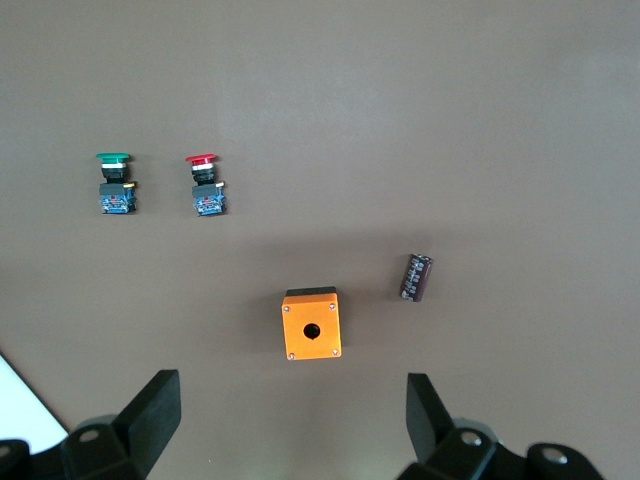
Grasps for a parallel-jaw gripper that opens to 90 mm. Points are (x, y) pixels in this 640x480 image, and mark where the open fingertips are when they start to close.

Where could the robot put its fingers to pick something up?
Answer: [[100, 182], [143, 184]]

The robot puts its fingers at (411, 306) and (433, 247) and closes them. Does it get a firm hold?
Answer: Yes

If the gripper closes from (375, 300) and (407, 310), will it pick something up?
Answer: No

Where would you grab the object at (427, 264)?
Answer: [[399, 271], [430, 279]]

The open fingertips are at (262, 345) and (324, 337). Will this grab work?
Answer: No

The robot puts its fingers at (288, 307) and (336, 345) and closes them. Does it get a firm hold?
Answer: No

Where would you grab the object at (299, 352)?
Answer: [[279, 324], [345, 319]]

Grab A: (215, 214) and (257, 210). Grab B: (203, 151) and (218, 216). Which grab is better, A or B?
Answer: B

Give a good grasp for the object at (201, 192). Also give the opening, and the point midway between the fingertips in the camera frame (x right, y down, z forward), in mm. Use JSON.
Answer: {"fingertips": [[189, 187], [232, 182]], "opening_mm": 58, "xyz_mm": [-150, -77, 519]}

